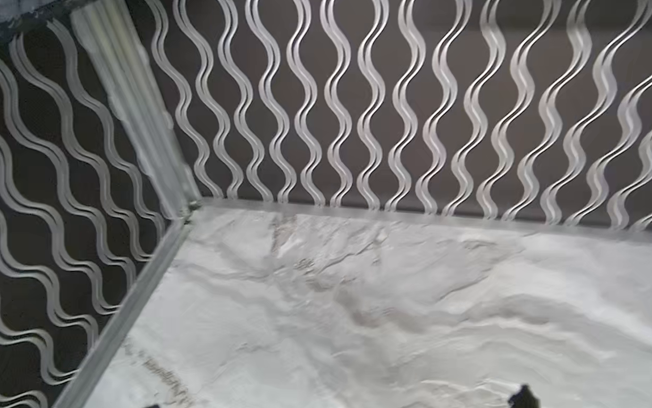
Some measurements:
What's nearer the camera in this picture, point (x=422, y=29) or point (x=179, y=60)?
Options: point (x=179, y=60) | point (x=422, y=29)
point (x=422, y=29)
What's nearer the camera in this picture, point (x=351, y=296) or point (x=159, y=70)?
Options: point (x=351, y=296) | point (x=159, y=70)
point (x=351, y=296)
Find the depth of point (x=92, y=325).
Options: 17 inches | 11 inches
17 inches
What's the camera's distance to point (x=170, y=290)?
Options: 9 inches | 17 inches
17 inches
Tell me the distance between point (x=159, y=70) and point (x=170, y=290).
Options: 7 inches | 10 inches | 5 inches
10 inches
